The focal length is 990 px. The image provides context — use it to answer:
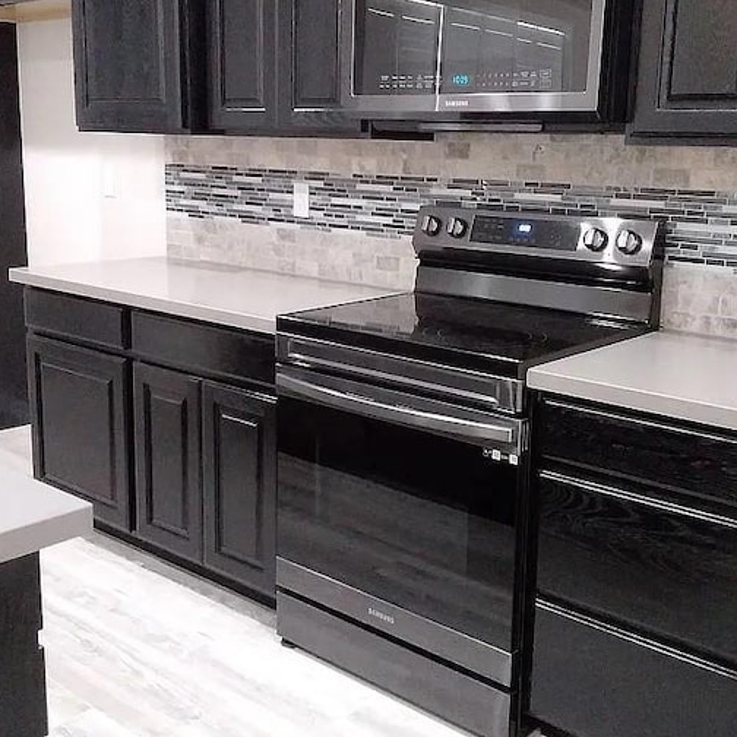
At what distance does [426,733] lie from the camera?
234 cm

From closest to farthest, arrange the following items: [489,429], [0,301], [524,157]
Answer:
1. [489,429]
2. [524,157]
3. [0,301]

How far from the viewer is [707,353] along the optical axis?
2.23 metres

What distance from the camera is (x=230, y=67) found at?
2.99 m

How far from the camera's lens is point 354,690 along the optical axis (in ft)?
8.24

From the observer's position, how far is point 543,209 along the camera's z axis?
2674 millimetres

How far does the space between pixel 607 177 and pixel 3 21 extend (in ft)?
9.57

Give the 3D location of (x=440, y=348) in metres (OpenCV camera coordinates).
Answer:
(0.16, -0.04, 2.17)

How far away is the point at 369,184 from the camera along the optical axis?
10.1 ft

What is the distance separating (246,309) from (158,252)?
4.15 ft

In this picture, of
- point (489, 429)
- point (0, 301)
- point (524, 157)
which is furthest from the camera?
point (0, 301)

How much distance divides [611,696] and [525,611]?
25 cm

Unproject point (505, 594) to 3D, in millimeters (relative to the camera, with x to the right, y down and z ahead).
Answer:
(300, 495, 2178)

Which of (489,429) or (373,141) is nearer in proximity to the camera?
(489,429)

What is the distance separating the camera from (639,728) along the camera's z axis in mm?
2040

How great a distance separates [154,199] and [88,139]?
19.5 inches

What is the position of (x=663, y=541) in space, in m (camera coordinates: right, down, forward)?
(0.58, 0.34, 1.94)

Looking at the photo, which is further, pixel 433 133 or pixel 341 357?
pixel 433 133

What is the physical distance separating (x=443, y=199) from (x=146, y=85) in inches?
40.9

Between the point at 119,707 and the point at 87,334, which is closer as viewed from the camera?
the point at 119,707

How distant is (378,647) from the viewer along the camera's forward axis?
8.11 feet

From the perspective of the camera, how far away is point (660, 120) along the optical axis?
2150 mm

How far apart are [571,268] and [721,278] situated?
377 millimetres
